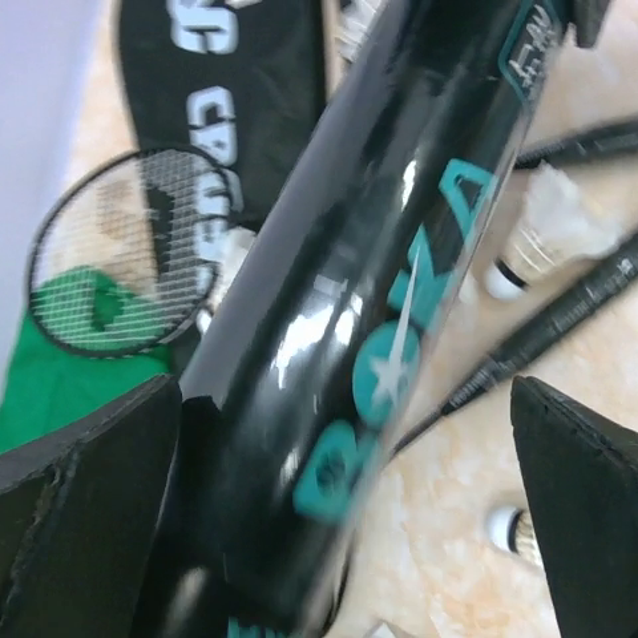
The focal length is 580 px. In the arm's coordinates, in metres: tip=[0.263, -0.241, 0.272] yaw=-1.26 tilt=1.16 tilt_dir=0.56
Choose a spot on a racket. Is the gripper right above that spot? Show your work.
Racket: at (125, 255)
Going straight down, the gripper lands at: (344, 393)
Gap right in the picture ~ -0.337 m
Gap up in the picture ~ 0.155 m
Picture right, in the arm's axes = (cos(yaw), sin(yaw)) = (cos(-1.26), sin(-1.26)) = (0.306, -0.952)
Picture up, in the arm's axes = (-sin(yaw), cos(yaw)) = (0.952, 0.306)
Move = gap right * picture right + gap up * picture up = -0.337 * (0.306, -0.952) + 0.155 * (0.952, 0.306) = (0.044, 0.368) m
Goal = tip + move = (0.263, -0.241) + (0.044, 0.368) = (0.307, 0.127) m
Distance to move = sqrt(0.044**2 + 0.368**2) = 0.371 m
Lined up (within 0.02 m)? 0.371 >= 0.02, so no
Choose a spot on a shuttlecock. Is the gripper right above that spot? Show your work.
Shuttlecock: at (560, 235)
Going straight down, the gripper lands at: (344, 393)
Gap right in the picture ~ 0.030 m
Gap up in the picture ~ 0.108 m
Picture right, in the arm's axes = (cos(yaw), sin(yaw)) = (cos(-1.26), sin(-1.26)) = (0.306, -0.952)
Picture up, in the arm's axes = (-sin(yaw), cos(yaw)) = (0.952, 0.306)
Move = gap right * picture right + gap up * picture up = 0.030 * (0.306, -0.952) + 0.108 * (0.952, 0.306) = (0.112, 0.004) m
Goal = tip + move = (0.263, -0.241) + (0.112, 0.004) = (0.375, -0.237) m
Distance to move = sqrt(0.112**2 + 0.004**2) = 0.112 m
Lined up (within 0.02 m)? 0.112 >= 0.02, so no
